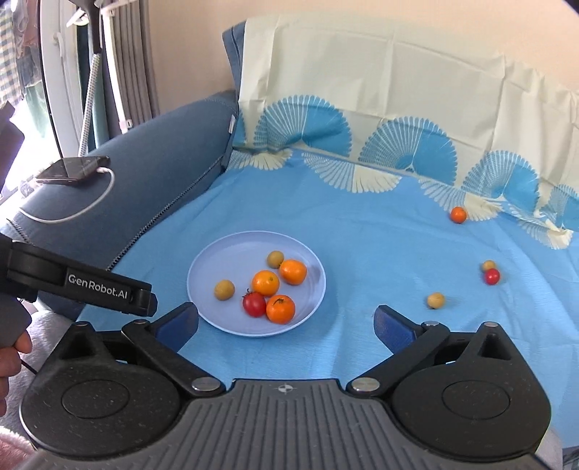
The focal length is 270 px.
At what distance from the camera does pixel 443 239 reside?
47.5 cm

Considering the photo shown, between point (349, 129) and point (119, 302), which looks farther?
point (349, 129)

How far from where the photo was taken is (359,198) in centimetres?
57.1

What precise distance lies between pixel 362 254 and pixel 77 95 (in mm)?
1113

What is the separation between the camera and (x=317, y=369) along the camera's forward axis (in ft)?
0.962

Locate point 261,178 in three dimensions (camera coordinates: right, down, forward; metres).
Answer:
(-0.060, -0.151, 0.623)

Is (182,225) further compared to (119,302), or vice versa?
(182,225)

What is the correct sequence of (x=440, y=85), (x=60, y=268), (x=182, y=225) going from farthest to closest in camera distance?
(x=440, y=85) → (x=182, y=225) → (x=60, y=268)

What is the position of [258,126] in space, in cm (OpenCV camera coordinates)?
(-7.3, -30.5, 66.6)

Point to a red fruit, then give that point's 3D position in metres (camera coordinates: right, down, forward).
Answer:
(491, 276), at (0.365, 0.060, 0.381)

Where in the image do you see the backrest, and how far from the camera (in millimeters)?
(398,90), 549 millimeters

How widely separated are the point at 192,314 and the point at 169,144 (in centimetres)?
47.1

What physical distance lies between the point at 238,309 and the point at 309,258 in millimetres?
133

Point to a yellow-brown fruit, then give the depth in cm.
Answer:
(435, 300), 35.2 cm

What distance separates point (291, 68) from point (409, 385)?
0.714 metres

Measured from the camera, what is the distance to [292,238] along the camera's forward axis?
43.6cm

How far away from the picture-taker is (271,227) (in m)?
0.492

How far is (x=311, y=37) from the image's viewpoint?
537 mm

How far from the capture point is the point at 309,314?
1.079 feet

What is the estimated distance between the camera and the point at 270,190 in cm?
58.2
